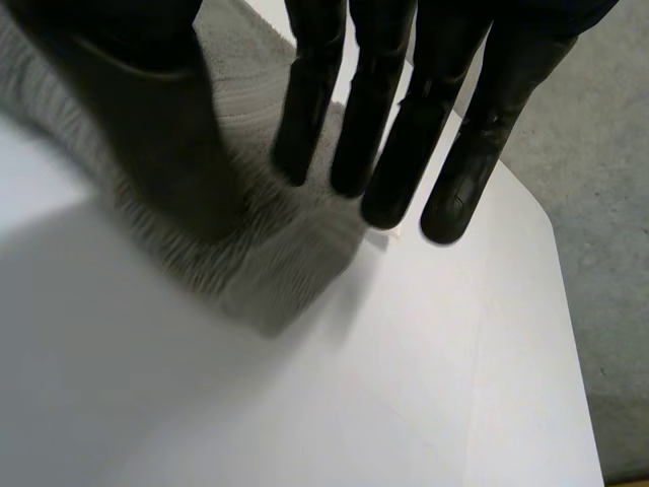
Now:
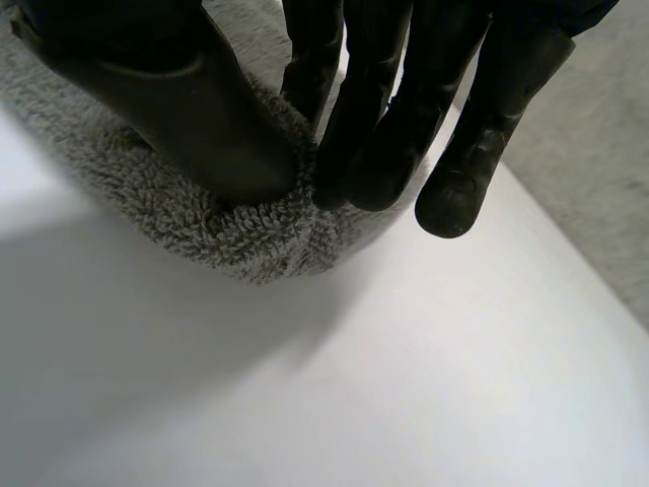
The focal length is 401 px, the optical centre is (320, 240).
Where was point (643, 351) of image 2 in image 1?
[514, 196]
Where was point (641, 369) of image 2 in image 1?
[505, 205]
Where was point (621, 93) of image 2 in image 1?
out of view
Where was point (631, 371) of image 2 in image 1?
[492, 203]
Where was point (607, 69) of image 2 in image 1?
out of view
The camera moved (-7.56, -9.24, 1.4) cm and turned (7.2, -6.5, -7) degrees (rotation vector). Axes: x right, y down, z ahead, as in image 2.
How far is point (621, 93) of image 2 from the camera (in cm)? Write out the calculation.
In image 1: out of view, so can't triangulate
Depth by eye ≈ 50.8 cm
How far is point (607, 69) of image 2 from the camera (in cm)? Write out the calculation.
In image 1: out of view, so can't triangulate
Depth by eye ≈ 50.8 cm
